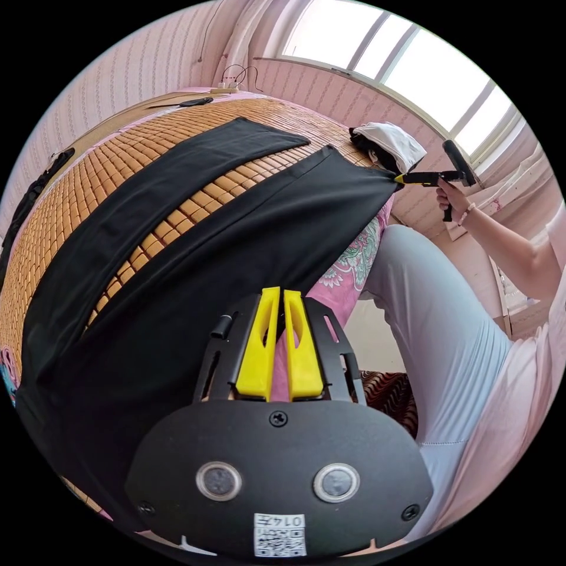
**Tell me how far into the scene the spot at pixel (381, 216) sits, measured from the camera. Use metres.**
Approximately 0.382 metres.

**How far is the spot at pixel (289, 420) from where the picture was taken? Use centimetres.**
Approximately 4.5 centimetres.

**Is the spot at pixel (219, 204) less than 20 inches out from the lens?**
Yes.

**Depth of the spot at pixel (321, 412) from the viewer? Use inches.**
Approximately 1.9 inches.

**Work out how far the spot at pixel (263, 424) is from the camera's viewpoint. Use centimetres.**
Approximately 4.4 centimetres.

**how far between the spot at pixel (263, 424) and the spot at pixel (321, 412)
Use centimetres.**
Approximately 2.0 centimetres.

